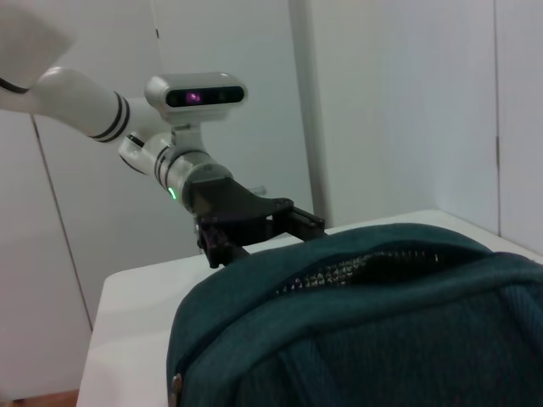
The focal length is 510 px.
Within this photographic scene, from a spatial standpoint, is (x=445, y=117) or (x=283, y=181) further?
(x=283, y=181)

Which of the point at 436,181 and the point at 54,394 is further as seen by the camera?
the point at 54,394

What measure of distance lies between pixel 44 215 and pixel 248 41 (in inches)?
28.90

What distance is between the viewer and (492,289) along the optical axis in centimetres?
25.3

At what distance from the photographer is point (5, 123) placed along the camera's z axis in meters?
1.343

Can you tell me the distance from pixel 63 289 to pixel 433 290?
56.86 inches

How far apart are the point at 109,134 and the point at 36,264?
3.473 feet

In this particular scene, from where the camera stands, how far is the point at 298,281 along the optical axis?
0.279m

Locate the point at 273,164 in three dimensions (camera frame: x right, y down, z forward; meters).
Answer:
(-0.010, -0.112, 1.422)

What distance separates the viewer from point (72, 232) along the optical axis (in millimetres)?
1454

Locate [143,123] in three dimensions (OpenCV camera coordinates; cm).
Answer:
(-15.2, -9.4, 58.8)

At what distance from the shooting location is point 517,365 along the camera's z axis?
0.780 ft

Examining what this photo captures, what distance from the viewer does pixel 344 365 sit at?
0.226 meters

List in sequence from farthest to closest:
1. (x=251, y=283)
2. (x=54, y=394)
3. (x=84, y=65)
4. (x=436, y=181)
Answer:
(x=54, y=394) → (x=84, y=65) → (x=436, y=181) → (x=251, y=283)

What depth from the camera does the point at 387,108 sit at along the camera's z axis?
990mm

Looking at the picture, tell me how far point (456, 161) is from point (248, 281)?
607 millimetres

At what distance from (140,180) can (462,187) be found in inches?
36.00

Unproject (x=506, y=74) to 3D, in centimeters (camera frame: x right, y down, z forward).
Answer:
(29.3, -16.7, 66.1)

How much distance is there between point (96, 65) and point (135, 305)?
0.803 metres

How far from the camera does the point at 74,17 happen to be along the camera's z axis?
1242mm

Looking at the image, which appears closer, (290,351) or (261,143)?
(290,351)

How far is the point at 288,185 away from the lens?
4.737 feet

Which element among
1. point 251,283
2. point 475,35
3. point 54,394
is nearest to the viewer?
point 251,283
